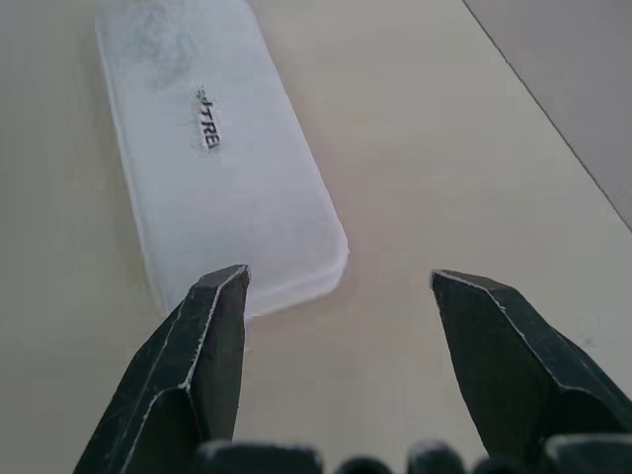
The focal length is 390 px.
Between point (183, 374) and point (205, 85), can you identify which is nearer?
point (183, 374)

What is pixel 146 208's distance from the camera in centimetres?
16.7

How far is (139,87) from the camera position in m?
0.192

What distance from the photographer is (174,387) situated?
5.8 centimetres

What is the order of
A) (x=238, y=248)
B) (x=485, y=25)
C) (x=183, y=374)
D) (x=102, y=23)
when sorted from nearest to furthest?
(x=183, y=374) → (x=238, y=248) → (x=102, y=23) → (x=485, y=25)

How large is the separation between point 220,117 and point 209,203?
0.047 metres

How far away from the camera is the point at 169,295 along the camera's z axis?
15.1cm

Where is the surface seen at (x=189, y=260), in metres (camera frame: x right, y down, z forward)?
(-0.050, 0.009, 0.157)

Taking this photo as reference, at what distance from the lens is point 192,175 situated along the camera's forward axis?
0.568 feet

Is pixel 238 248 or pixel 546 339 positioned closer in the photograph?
pixel 546 339

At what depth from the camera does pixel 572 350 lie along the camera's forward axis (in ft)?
0.204

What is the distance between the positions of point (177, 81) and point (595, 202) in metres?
0.237

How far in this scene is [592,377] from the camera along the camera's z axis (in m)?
0.058

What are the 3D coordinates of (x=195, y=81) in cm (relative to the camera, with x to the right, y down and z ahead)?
(-5.9, -7.7, 19.4)

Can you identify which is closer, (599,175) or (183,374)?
(183,374)

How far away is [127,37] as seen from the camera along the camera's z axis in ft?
0.670

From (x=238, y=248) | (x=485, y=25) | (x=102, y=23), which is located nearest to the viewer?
(x=238, y=248)

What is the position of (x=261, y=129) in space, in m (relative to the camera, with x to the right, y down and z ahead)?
(-0.024, -0.051, 0.185)

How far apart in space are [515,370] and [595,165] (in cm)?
22.4

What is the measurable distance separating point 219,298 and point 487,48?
27.2 centimetres

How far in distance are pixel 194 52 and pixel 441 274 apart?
17.3 centimetres

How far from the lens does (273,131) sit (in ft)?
0.609

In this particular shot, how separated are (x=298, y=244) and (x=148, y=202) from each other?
6.7cm
